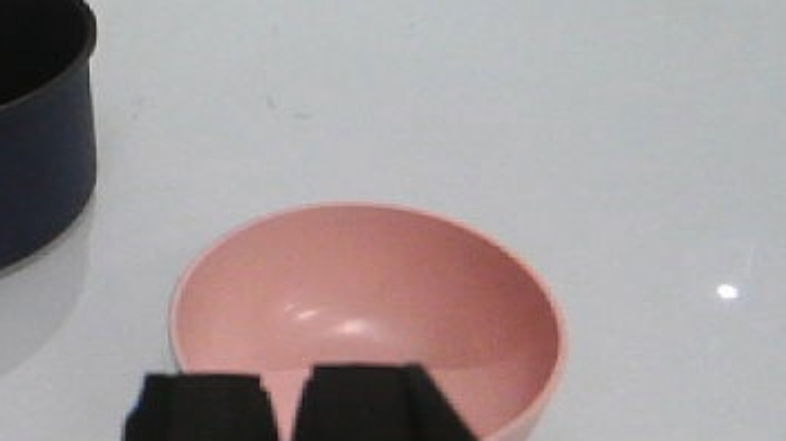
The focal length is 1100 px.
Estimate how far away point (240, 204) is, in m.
0.529
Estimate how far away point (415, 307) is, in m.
0.429
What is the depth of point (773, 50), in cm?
67.4
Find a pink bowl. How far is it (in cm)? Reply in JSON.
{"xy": [334, 283], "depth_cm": 43.9}
